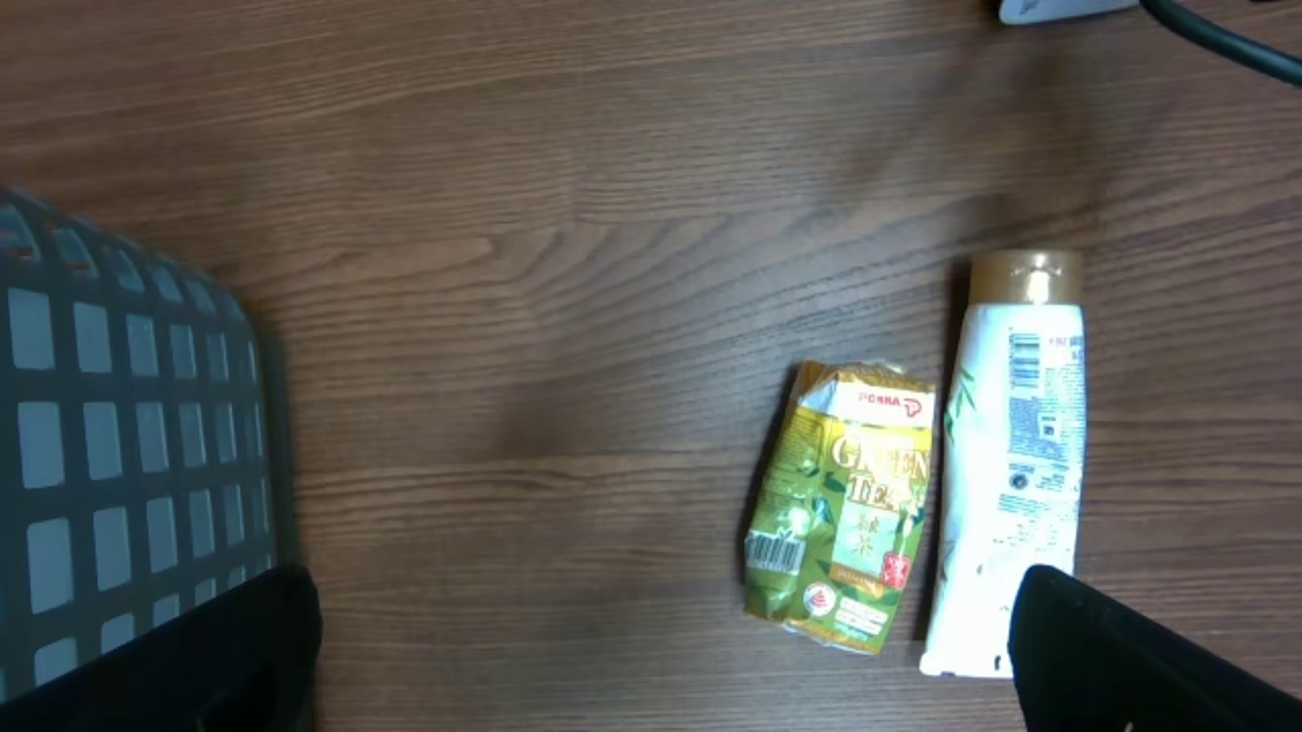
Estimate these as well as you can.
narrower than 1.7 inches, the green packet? no
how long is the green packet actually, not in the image approximately 5.0 inches
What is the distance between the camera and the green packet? approximately 12.2 inches
